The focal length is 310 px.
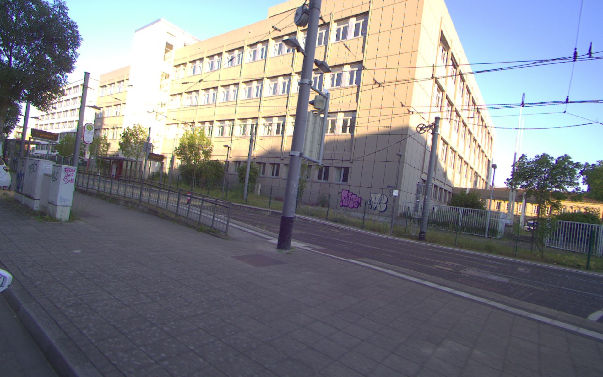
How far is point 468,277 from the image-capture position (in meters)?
7.82

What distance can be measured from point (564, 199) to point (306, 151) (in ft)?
43.8

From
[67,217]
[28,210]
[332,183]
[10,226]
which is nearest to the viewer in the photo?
[10,226]

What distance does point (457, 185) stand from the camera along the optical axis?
4311 cm

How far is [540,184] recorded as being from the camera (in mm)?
14289

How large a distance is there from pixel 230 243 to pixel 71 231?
363 cm

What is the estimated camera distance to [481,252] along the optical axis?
1504 cm

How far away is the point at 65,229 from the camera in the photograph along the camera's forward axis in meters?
7.27

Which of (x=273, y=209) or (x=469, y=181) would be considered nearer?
(x=273, y=209)

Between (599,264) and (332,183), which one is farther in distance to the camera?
(332,183)

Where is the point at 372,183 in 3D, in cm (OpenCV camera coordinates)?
(621, -115, 2787)

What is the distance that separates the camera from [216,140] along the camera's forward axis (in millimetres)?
42190

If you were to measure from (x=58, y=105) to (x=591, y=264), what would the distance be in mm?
22813

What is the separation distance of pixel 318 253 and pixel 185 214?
20.3ft

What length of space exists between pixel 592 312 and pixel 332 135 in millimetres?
26724

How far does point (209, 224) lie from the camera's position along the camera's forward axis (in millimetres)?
10564

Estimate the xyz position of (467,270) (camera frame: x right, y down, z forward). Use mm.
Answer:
(4761, 2032, 8957)

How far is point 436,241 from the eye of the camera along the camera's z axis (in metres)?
17.1

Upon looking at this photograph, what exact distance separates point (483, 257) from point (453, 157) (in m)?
32.0

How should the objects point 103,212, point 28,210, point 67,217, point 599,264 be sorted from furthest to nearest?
point 599,264, point 103,212, point 28,210, point 67,217

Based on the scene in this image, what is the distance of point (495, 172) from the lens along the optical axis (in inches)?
901

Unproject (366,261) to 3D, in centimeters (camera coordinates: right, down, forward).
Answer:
(164, 158, 790)
